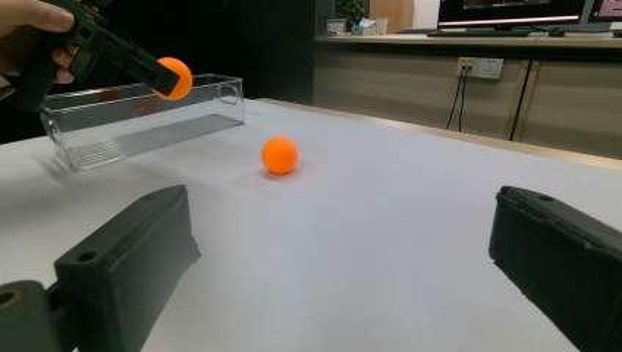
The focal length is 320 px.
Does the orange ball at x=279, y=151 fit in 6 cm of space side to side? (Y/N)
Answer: Y
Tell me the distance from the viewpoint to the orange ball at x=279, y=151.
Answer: ~33.2 cm
